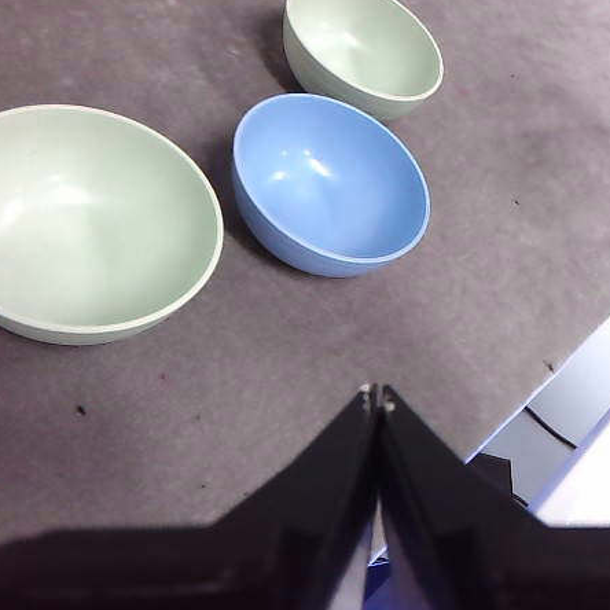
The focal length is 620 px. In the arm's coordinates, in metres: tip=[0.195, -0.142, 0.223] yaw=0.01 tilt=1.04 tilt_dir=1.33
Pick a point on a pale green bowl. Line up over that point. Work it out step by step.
Pale green bowl: pixel (78, 226)
Where the gripper would land: (197, 591)
Error right in the picture ≈ -0.100 m
Error up in the picture ≈ 0.183 m
Picture right, in the arm's axes = (cos(yaw), sin(yaw)) = (cos(0.01), sin(0.01)) = (1.000, 0.010)
Picture up, in the arm's axes = (-sin(yaw), cos(yaw)) = (-0.010, 1.000)
Move = error right × picture right + error up × picture up = -0.100 × (1.000, 0.010) + 0.183 × (-0.010, 1.000) = (-0.102, 0.182) m
New position = tip + move = (0.195, -0.142) + (-0.102, 0.182) = (0.093, 0.040) m
Length of the move = √((-0.102)² + 0.182²) = 0.209 m
Lined up before moving (within 0.02 m)? 0.209 ≥ 0.02, so no
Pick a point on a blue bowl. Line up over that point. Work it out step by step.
Blue bowl: pixel (331, 191)
Where the gripper would land: (197, 591)
Error right in the picture ≈ 0.052 m
Error up in the picture ≈ 0.268 m
Picture right, in the arm's axes = (cos(yaw), sin(yaw)) = (cos(0.01), sin(0.01)) = (1.000, 0.010)
Picture up, in the arm's axes = (-sin(yaw), cos(yaw)) = (-0.010, 1.000)
Move = error right × picture right + error up × picture up = 0.052 × (1.000, 0.010) + 0.268 × (-0.010, 1.000) = (0.049, 0.269) m
New position = tip + move = (0.195, -0.142) + (0.049, 0.269) = (0.244, 0.127) m
Length of the move = √(0.049² + 0.269²) = 0.273 m
Lined up before moving (within 0.02 m)? 0.273 ≥ 0.02, so no
